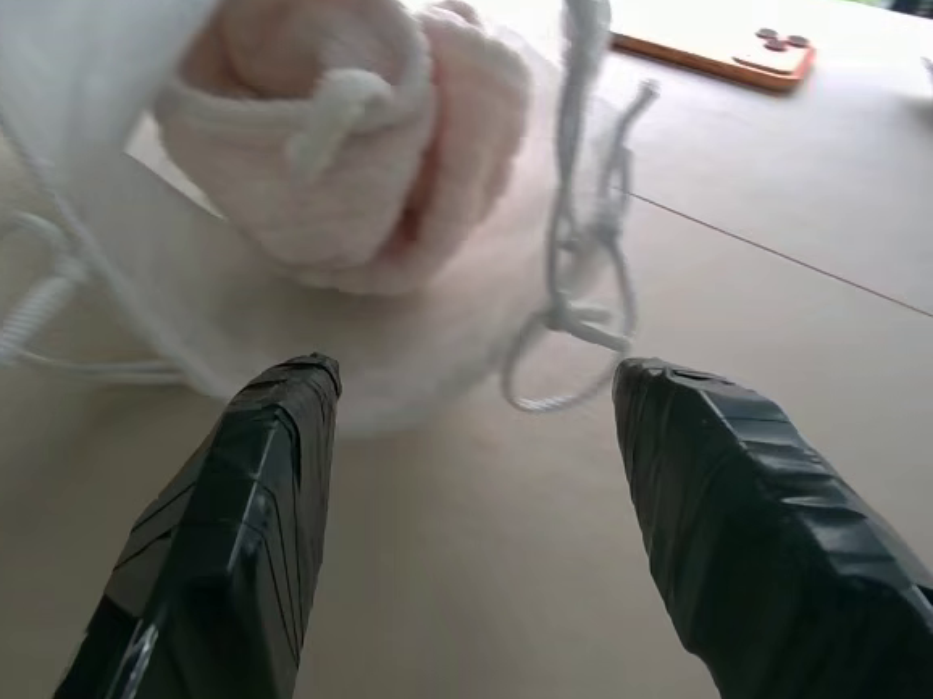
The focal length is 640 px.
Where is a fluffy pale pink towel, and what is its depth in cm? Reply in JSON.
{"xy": [349, 125], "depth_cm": 14.1}
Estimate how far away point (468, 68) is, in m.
0.15
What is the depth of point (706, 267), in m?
0.24
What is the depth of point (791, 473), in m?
0.06
